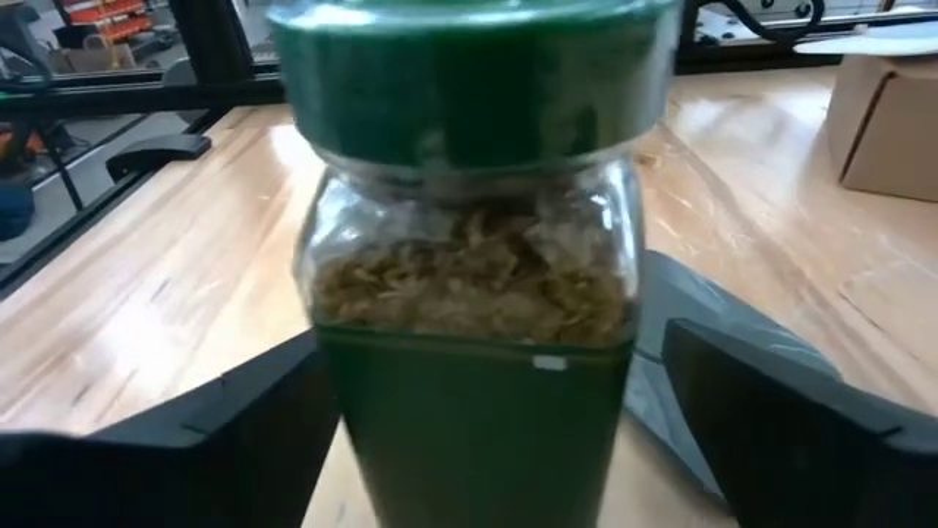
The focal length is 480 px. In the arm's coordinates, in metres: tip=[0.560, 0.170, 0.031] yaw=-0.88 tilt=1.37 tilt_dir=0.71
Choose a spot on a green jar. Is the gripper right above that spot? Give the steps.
Green jar: pixel (474, 103)
Spot straight below the gripper: (517, 439)
Gap right in the picture ≈ -0.004 m
Gap up in the picture ≈ -0.036 m, ignoring height (the point only appears above the landing spot because of the viewpoint)
Picture right, in the arm's axes = (cos(yaw), sin(yaw)) = (cos(-0.88), sin(-0.88)) = (0.637, -0.771)
Picture up, in the arm's axes = (-sin(yaw), cos(yaw)) = (0.771, 0.637)
Move = gap right × picture right + gap up × picture up = -0.004 × (0.637, -0.771) + (-0.036) × (0.771, 0.637) = (-0.030, -0.020) m
Goal = tip + move = (0.560, 0.170) + (-0.030, -0.020) = (0.530, 0.150) m
Length of the move = √((-0.030)² + (-0.020)²) = 0.036 m
Lined up (within 0.02 m)? 0.036 ≥ 0.02, so no
